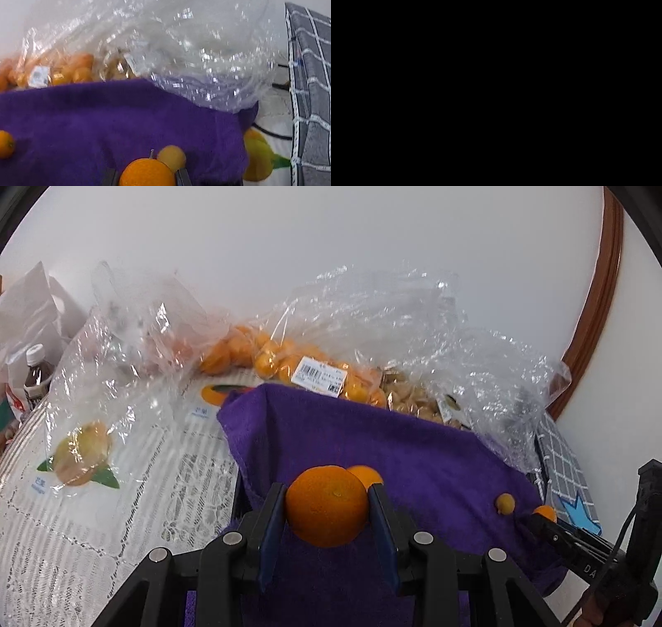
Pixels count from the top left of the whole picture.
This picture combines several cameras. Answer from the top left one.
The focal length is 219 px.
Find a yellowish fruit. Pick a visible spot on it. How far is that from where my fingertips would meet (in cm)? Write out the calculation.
Where the fingertips would meet: at (148, 179), depth ≈ 12.9 cm
Yellowish fruit: at (172, 158), depth ≈ 16.7 cm
Ahead = object depth − fingertip depth = 16.7 − 12.9 = 3.8 cm
Right of the fingertips ≈ 1.9 cm
Down from the fingertips ≈ -0.7 cm
Distance = √(ahead² + right² + down²) = √(3.8² + 1.9² + (-0.7)²) = 4.3 cm
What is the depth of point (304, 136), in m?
0.154
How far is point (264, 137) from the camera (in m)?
0.197
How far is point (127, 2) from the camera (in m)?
0.283
